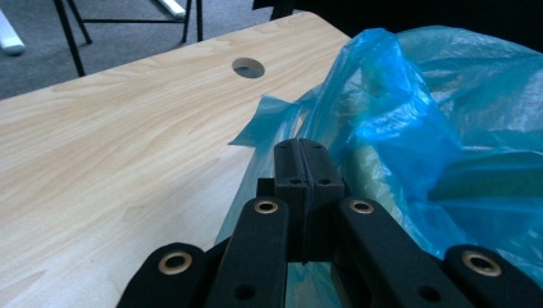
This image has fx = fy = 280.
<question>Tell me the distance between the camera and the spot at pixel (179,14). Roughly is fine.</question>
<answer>Roughly 1.44 m from the viewpoint.</answer>
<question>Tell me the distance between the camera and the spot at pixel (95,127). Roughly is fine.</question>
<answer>I'd estimate 0.30 m.</answer>
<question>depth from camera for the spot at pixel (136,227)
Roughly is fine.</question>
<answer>Looks like 0.25 m.</answer>
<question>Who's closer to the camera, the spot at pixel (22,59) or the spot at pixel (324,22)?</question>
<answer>Should be the spot at pixel (324,22).</answer>
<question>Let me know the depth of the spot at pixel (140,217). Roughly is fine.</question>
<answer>0.25 m from the camera.</answer>
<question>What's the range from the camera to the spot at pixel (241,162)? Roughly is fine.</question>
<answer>That's 0.31 m.</answer>
